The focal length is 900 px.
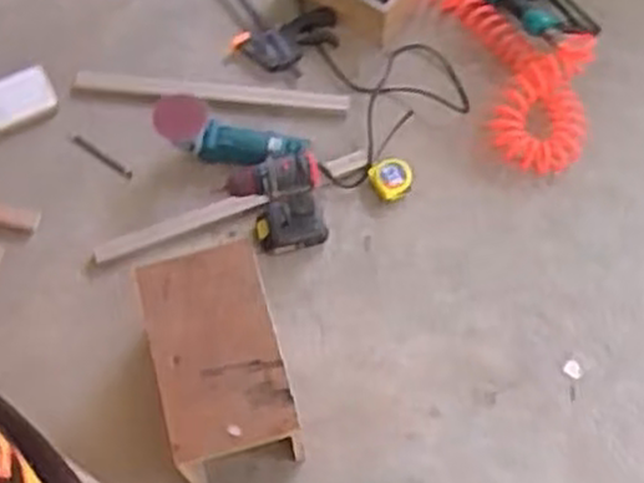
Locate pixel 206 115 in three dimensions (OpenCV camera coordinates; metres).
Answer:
(-0.227, -0.248, 1.752)

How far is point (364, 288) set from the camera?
1.645 meters

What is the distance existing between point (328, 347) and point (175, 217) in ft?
1.293

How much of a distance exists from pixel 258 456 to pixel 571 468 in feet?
1.684

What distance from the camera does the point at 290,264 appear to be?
168.4 centimetres

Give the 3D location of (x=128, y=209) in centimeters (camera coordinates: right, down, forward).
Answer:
(-37.9, -6.2, 175.7)

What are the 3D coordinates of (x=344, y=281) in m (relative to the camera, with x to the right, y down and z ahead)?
(0.042, 0.075, 1.659)

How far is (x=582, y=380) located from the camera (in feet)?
4.997

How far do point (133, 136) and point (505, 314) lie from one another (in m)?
0.808

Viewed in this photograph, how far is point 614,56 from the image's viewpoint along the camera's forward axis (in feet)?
6.132

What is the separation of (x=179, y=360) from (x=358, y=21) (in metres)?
0.859

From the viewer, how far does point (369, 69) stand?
1.833 m

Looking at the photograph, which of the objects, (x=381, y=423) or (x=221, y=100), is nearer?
(x=381, y=423)

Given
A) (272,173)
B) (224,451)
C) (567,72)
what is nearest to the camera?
(224,451)

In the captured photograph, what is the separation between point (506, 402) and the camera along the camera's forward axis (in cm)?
151.3

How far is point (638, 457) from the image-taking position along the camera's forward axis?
147.2 cm

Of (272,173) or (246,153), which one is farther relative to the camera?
(246,153)

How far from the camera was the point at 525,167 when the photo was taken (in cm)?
170.2

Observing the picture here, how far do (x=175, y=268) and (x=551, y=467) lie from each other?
27.34 inches

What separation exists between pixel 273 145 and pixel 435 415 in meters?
0.585

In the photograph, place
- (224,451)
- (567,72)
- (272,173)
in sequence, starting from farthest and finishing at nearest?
(567,72) → (272,173) → (224,451)

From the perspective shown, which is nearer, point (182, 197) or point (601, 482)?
point (601, 482)

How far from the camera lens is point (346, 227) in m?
1.700
